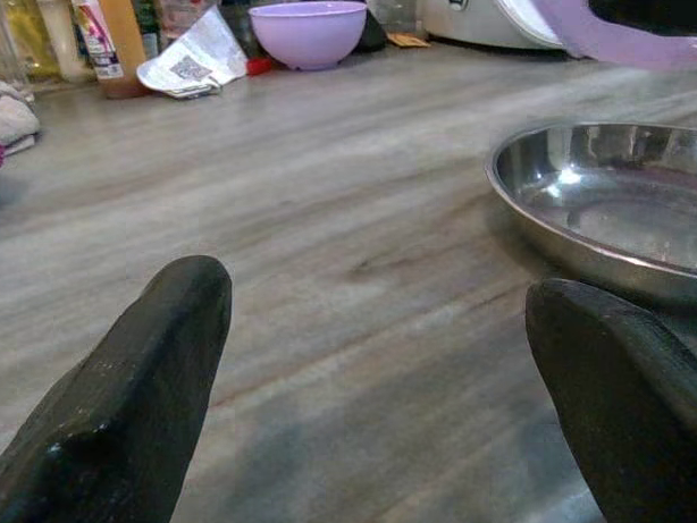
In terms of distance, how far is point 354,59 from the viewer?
1.882 ft

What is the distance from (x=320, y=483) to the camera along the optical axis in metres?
0.121

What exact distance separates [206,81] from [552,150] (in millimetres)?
377

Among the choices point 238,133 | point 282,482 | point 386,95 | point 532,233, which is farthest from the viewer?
point 386,95

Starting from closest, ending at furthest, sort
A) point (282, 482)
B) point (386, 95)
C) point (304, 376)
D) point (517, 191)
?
point (282, 482)
point (304, 376)
point (517, 191)
point (386, 95)

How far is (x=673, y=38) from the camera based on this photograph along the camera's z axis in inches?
6.03

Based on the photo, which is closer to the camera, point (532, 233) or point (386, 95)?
point (532, 233)

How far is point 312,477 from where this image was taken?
0.123m

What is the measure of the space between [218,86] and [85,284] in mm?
341

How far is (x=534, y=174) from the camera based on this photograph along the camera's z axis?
23.4cm

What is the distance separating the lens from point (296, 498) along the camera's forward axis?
0.118m

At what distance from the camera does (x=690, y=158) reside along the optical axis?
0.234 metres

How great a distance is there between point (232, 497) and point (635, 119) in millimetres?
389

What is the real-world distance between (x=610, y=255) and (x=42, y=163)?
35.7 cm

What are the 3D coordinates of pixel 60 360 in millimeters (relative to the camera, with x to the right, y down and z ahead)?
(-103, 35, 162)

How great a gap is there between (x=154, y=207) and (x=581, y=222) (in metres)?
0.226

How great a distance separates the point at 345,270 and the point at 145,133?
260 millimetres

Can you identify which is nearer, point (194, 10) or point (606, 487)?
point (606, 487)

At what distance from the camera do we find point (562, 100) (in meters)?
0.403

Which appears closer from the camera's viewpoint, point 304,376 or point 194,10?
point 304,376

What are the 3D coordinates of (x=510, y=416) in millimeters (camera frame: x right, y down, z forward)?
(49, 47, 136)

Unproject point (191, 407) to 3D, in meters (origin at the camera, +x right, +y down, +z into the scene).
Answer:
(-0.027, 0.025, 0.079)

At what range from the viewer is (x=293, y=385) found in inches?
5.87
